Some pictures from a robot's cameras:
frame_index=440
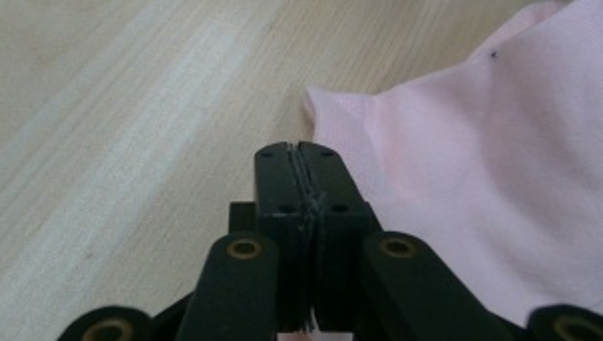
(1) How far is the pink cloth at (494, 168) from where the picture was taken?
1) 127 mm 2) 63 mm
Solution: 1
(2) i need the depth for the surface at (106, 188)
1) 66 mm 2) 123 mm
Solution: 2
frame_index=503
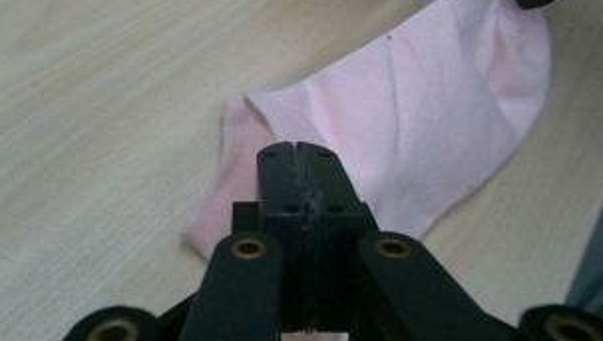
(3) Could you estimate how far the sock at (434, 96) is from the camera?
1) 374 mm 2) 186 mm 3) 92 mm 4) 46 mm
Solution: 2
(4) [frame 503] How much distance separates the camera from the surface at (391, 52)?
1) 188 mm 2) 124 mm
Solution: 1
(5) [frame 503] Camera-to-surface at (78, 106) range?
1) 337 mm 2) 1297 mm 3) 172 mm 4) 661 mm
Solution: 3
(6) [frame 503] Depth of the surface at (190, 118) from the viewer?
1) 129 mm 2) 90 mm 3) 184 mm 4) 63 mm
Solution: 3
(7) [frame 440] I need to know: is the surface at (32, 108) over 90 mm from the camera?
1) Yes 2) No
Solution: 1
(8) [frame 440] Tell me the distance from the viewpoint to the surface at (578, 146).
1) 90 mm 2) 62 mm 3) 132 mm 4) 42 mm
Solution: 3
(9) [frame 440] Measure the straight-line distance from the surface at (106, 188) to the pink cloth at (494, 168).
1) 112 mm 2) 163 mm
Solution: 1
